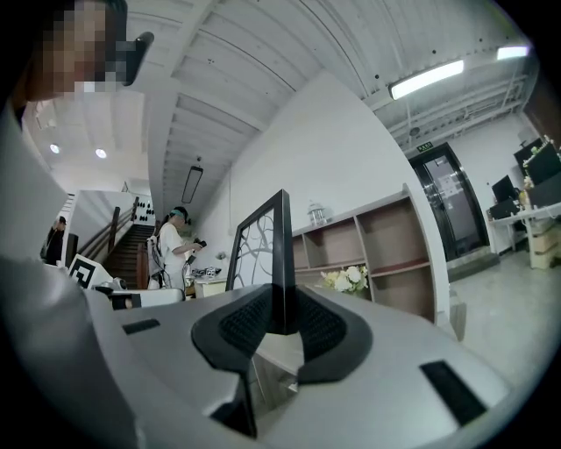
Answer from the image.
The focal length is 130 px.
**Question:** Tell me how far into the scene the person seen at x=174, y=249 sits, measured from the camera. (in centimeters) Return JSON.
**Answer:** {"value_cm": 101.8}

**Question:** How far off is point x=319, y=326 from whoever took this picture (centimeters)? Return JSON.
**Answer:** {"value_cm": 7.2}

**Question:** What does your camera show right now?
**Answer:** My gripper is at a dark-framed object with a branch-like pattern, in a white room with a shelf unit, some flowers, a staircase and people in the background.

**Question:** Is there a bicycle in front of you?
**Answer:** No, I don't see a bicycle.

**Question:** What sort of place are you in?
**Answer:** I'm indoors, in what looks like an office or workshop with white walls and a high ceiling.

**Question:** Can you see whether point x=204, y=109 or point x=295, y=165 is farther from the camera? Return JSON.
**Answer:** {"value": "point x=204, y=109"}

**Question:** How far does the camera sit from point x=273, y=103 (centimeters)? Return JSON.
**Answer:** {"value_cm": 135.4}

